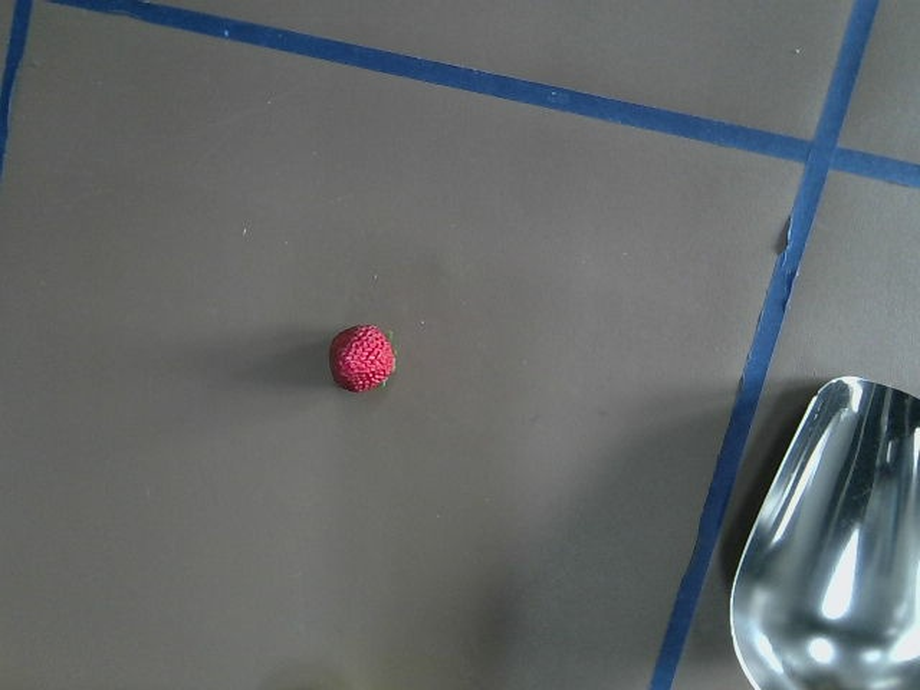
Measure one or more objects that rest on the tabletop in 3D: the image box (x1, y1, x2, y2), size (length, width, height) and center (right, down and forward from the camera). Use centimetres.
red strawberry: [329, 325, 395, 392]; [3.0, 2.7, 2.7]; [-4.5, 0.6, 31.4] cm

